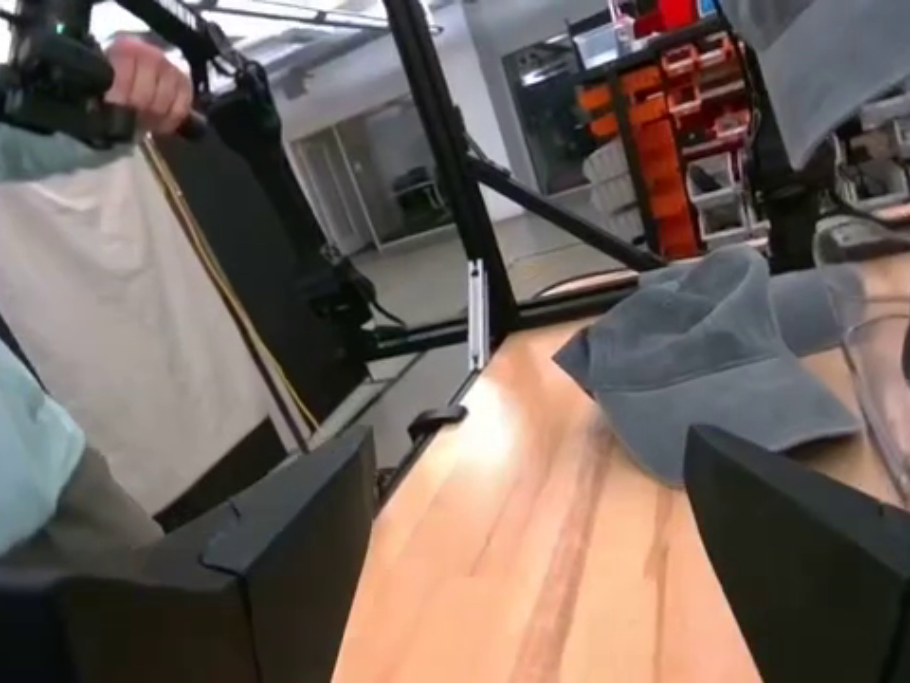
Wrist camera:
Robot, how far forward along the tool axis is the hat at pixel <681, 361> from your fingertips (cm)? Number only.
30.6

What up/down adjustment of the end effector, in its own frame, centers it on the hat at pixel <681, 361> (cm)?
down by 10.6

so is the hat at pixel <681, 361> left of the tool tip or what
No.

